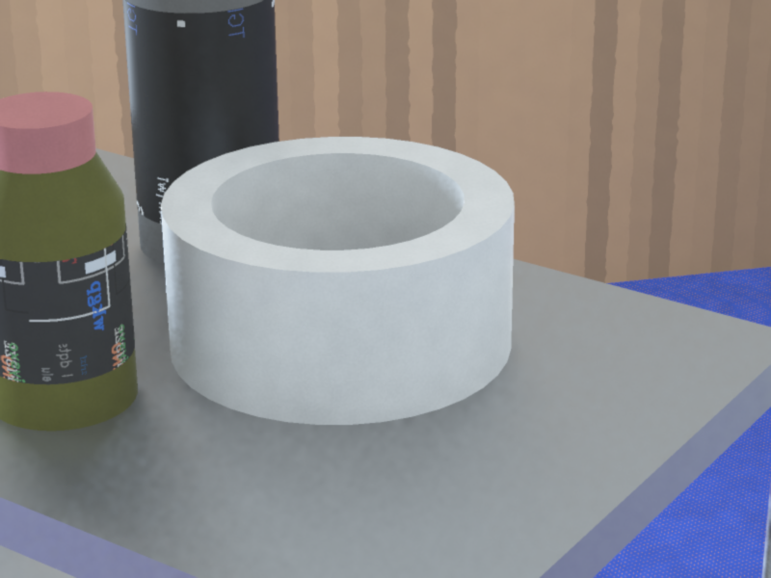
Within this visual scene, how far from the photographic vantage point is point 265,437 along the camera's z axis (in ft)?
1.755

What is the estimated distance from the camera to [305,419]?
21.32 inches

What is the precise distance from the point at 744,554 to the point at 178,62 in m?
2.770

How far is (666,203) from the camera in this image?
4181 mm

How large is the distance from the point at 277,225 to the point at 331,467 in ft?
0.371

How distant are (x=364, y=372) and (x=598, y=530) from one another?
84 mm

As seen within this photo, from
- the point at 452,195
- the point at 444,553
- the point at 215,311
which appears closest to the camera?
the point at 444,553

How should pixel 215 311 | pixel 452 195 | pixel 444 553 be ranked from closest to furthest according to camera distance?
1. pixel 444 553
2. pixel 215 311
3. pixel 452 195

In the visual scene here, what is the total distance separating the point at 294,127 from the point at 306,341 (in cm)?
341.1

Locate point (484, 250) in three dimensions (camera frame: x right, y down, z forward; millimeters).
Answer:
(28, -11, 541)

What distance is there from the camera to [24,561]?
2.760 ft

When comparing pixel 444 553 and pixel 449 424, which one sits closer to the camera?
pixel 444 553

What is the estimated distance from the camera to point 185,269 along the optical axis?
545 mm

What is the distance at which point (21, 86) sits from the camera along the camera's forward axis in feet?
12.338

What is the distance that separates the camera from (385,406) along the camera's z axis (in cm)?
54.1

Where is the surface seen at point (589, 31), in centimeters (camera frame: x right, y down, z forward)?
(42.7, -54.0, 397.0)

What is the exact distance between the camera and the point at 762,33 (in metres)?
4.058

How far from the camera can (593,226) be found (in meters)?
4.167

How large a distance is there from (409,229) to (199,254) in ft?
0.305

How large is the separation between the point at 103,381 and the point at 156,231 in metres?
0.110

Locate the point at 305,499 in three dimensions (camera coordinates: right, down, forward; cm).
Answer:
(-2.1, 5.6, 50.5)

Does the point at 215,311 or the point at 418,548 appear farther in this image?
the point at 215,311
